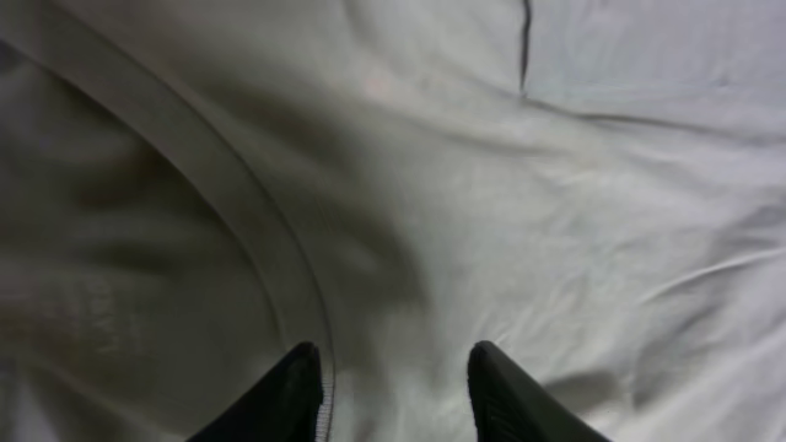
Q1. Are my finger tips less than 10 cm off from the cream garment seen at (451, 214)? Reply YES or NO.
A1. YES.

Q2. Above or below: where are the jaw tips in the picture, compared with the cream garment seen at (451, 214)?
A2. Below.

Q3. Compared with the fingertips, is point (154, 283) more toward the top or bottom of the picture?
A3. Top.

